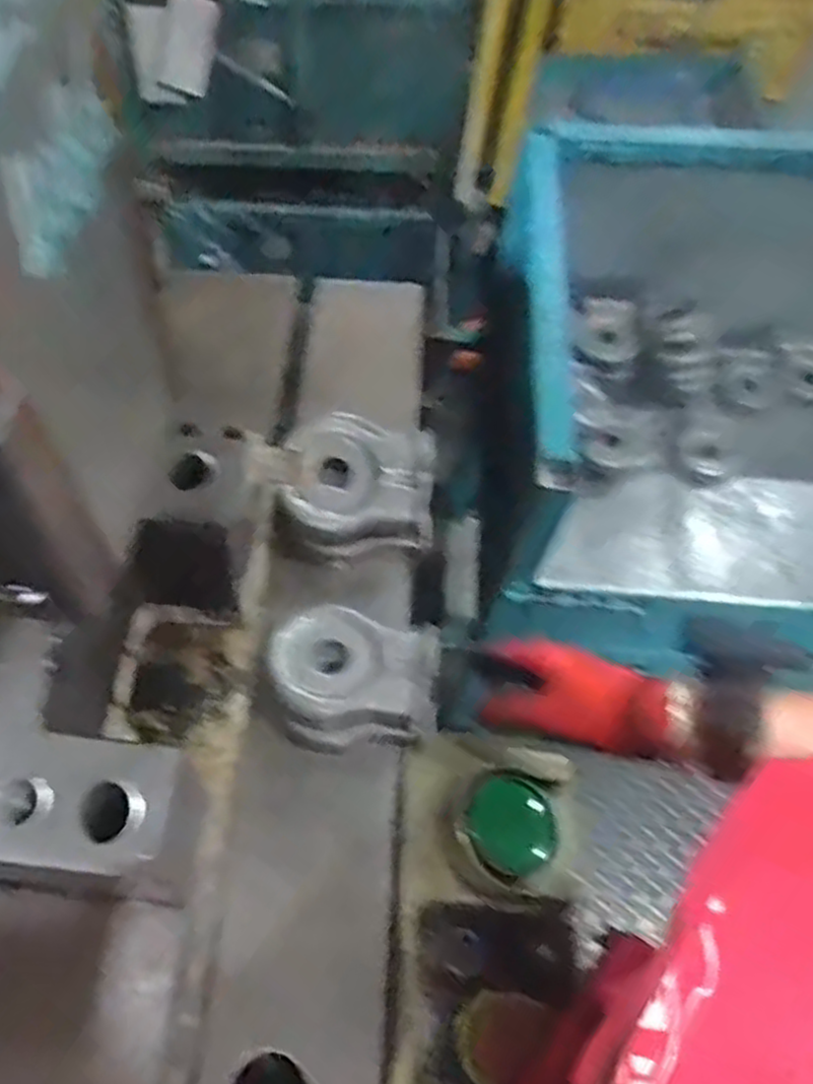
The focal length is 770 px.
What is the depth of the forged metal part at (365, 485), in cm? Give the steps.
Edge pixels: (277, 489), (432, 489)
Physical span ≈ 13.2 cm
Span in pixels = 432 - 277 = 155 px
Depth = focal length × physical span / span in pixels = 770 × 13.2 / 155 = 65.6 cm
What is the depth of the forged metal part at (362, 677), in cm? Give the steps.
Edge pixels: (263, 673), (437, 673)
Physical span ≈ 13.5 cm
Span in pixels = 437 - 263 = 174 px
Depth = focal length × physical span / span in pixels = 770 × 13.5 / 174 = 59.7 cm
